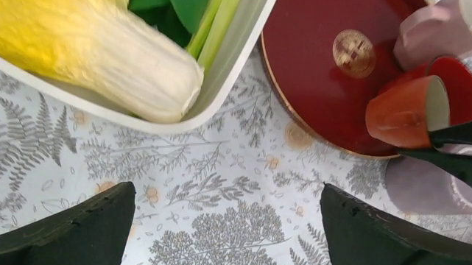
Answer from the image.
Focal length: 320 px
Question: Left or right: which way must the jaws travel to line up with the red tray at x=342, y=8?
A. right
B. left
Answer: A

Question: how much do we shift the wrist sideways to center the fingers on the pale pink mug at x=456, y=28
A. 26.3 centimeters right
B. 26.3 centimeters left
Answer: A

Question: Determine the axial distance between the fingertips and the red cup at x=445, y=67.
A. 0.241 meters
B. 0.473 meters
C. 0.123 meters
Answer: A

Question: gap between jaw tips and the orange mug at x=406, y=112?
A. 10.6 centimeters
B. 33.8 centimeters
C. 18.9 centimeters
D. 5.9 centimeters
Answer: C

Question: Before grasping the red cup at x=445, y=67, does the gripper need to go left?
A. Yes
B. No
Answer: B

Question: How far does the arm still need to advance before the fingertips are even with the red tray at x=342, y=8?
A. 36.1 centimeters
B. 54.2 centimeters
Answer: A

